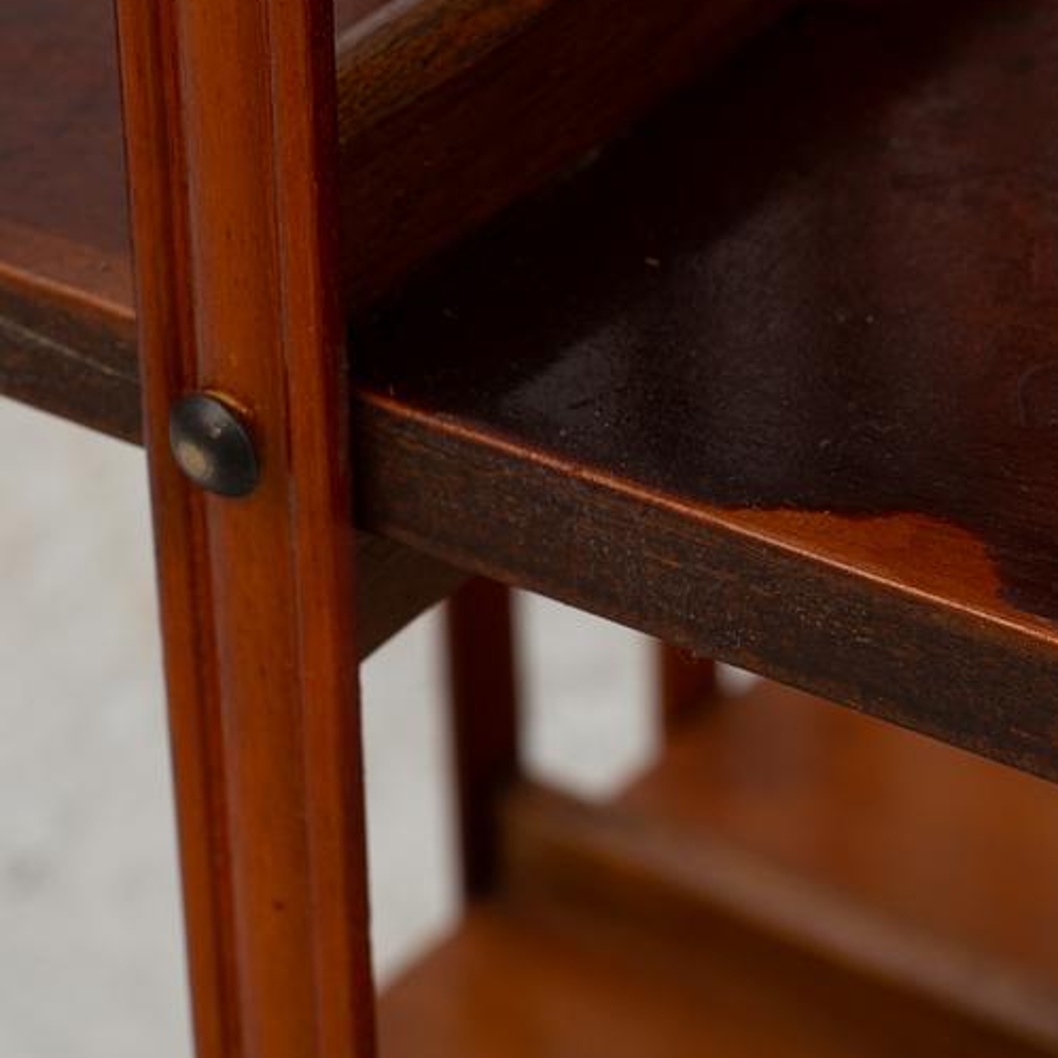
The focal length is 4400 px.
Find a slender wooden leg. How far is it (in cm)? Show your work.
Position in the image: (484, 719)
Opposite edges: (480, 893), (484, 579)
Apparent size = √((484 - 480)² + (893 - 579)²) = 314 px
Real size ≈ 5.7 cm
Depth = focal length · real size / apparent size = 4400 · 5.7 / 314 = 79.9 cm
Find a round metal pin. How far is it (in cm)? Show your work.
Position in the image: (213, 444)
Opposite edges: (183, 393), (244, 495)
Apparent size = √((244 - 183)² + (495 - 393)²) = 119 px
Real size ≈ 1.2 cm
Depth = focal length · real size / apparent size = 4400 · 1.2 / 119 = 44.4 cm
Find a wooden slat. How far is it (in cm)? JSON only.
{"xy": [972, 895], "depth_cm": 79.2}
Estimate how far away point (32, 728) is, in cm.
98.3
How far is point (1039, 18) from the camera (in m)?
0.49
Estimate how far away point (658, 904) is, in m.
0.79
